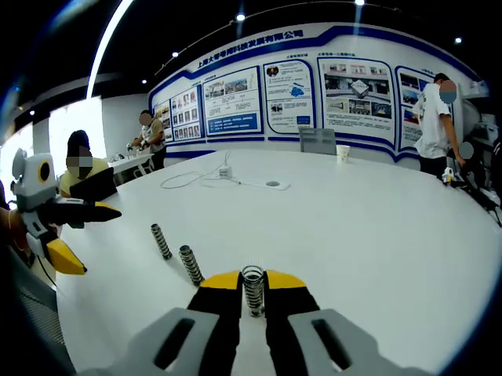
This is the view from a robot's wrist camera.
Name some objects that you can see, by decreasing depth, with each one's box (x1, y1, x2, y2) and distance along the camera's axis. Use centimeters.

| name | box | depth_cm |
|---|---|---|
| gray mesh chair | [133, 158, 155, 179] | 205.4 |
| gray mesh chair | [299, 128, 336, 155] | 168.7 |
| white paper cup | [336, 145, 350, 163] | 67.5 |
| white power adapter | [219, 165, 232, 179] | 52.6 |

